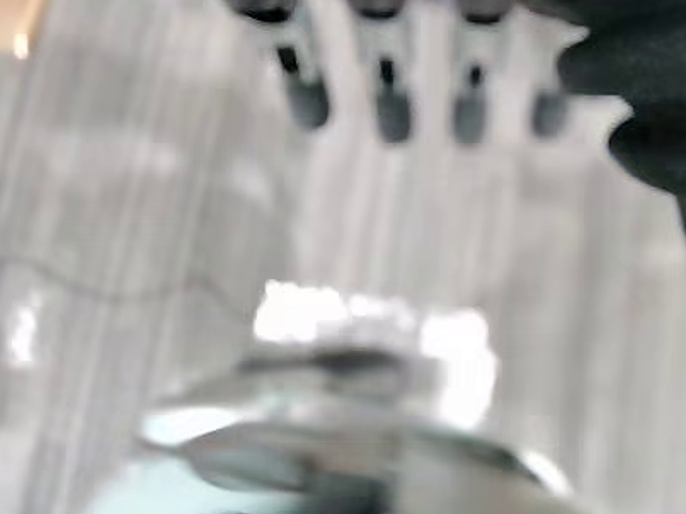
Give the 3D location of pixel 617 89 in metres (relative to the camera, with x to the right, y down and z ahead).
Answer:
(0.033, -0.020, 0.058)

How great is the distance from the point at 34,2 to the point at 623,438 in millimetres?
854

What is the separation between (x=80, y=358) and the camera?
1.975 ft

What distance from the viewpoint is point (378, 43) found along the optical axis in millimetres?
150

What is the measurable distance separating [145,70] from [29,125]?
140mm

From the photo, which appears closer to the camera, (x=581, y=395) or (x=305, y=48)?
(x=305, y=48)

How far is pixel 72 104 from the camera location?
0.627m

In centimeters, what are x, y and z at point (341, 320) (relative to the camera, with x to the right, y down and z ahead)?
(0.1, 7.1, 58.6)

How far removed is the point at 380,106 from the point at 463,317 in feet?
1.444

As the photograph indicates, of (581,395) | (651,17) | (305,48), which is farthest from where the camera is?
(581,395)

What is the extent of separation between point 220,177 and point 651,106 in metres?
0.579

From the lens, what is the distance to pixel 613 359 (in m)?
0.574

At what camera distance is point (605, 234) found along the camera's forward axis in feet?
1.914

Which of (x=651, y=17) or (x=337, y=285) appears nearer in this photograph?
(x=651, y=17)

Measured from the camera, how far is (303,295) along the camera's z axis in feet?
1.938

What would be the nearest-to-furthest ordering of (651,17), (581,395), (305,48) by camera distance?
1. (651,17)
2. (305,48)
3. (581,395)

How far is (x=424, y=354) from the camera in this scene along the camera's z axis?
580mm

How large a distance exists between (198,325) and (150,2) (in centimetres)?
38.4

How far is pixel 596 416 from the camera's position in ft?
1.869

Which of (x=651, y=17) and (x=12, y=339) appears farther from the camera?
(x=12, y=339)

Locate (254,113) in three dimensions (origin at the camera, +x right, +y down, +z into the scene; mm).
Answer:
(-100, -168, 612)

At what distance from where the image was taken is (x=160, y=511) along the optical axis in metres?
0.240

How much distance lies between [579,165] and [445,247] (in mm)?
194
